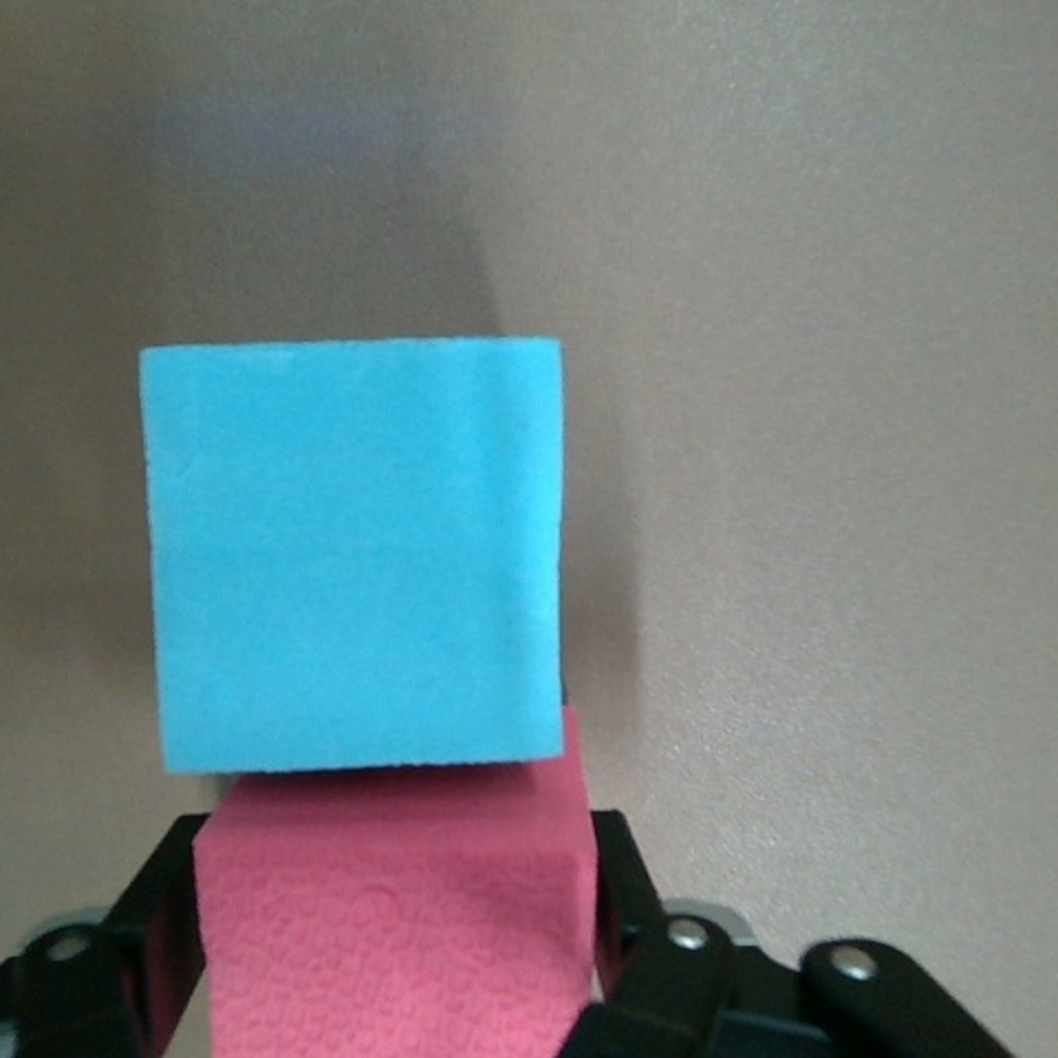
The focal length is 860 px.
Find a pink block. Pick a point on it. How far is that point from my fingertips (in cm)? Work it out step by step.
Where the fingertips would meet: at (402, 843), depth ~ 16.4 cm
Pink block: at (402, 913), depth ~ 12.4 cm
Forward = object depth - fingertip depth = 12.4 - 16.4 = -4.0 cm
Right of the fingertips ~ 0.3 cm
Down from the fingertips ~ -0.4 cm
Straight-line distance = sqrt(forward**2 + right**2 + down**2) = sqrt((-4.0)**2 + 0.3**2 + (-0.4)**2) = 4.0 cm
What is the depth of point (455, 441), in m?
0.118
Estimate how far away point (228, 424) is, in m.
0.117
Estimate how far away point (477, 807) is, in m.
0.131
